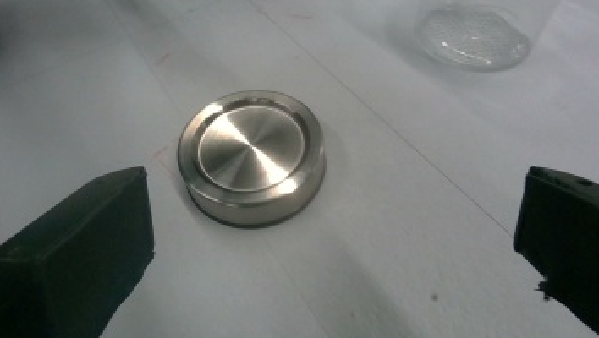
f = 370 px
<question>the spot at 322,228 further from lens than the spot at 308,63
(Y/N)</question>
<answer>N</answer>
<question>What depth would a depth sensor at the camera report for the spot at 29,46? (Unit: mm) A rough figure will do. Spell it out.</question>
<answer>two hundred fifty-nine millimetres</answer>
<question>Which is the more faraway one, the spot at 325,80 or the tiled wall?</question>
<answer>not in view</answer>
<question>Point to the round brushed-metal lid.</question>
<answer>251,156</answer>
